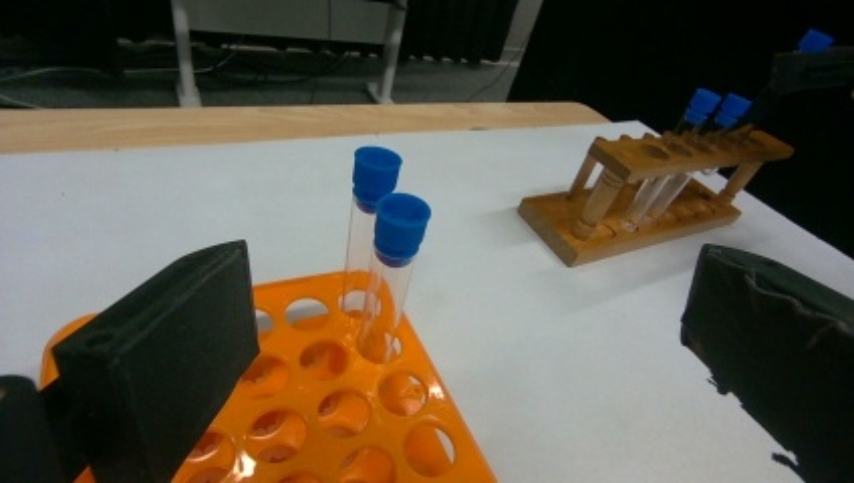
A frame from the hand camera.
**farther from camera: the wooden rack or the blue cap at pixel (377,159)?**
the wooden rack

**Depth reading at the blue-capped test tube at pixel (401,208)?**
~13.6 centimeters

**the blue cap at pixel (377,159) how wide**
~1.4 centimeters

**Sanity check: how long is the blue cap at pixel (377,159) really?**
~2.2 centimeters

